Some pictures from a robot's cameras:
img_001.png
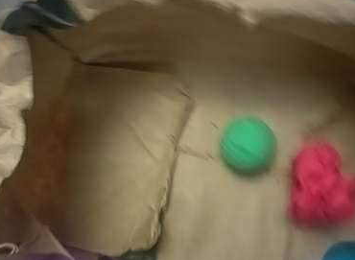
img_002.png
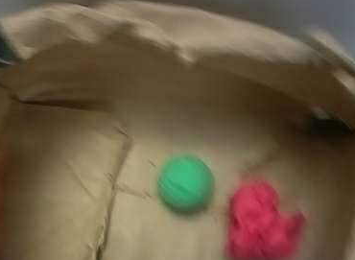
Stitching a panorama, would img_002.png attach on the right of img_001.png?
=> yes
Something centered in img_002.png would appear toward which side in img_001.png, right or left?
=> right
